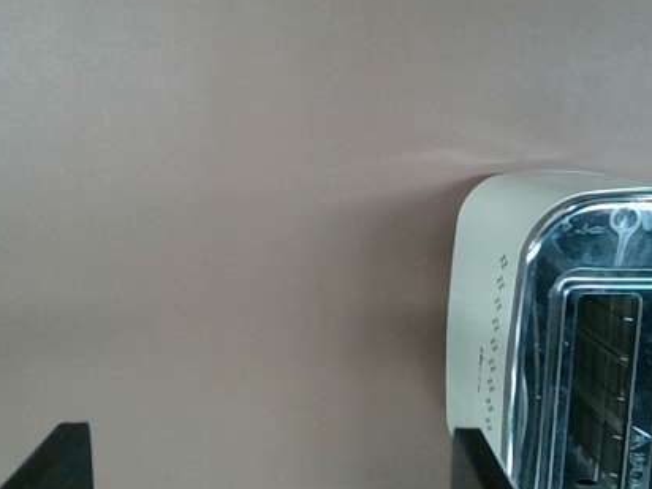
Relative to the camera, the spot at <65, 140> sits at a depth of 49.5 cm.
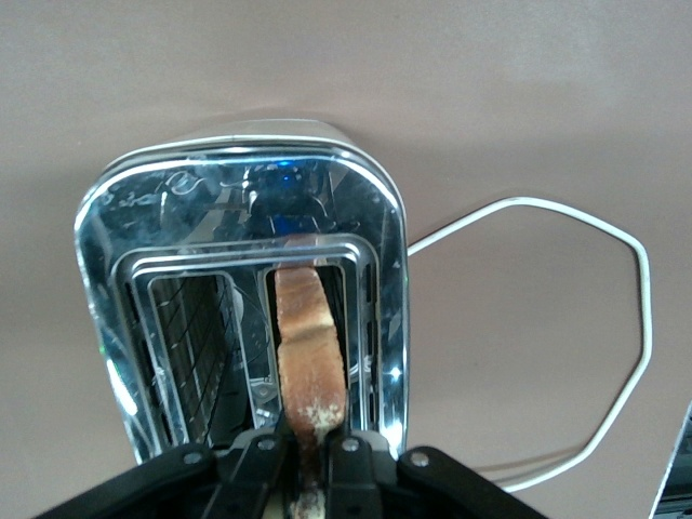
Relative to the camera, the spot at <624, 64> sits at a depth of 35.1 cm.
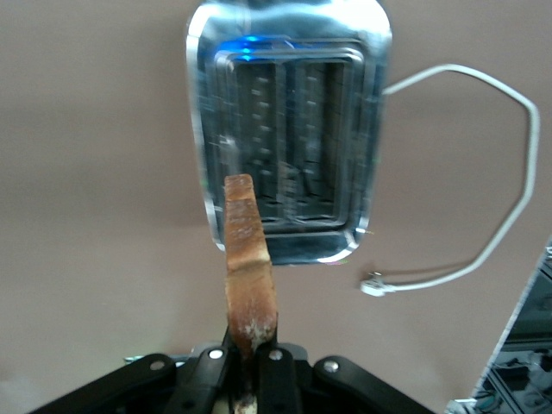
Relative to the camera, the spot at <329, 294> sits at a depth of 60.5 cm.
